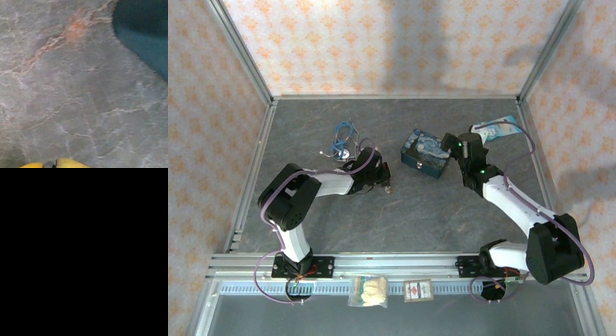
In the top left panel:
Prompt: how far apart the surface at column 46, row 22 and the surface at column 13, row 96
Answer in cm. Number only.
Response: 3.6

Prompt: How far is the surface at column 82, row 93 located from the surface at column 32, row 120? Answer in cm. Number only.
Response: 2.9

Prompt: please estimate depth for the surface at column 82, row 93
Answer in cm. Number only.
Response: 12.6

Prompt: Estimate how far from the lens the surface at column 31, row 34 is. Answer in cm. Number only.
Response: 11.0

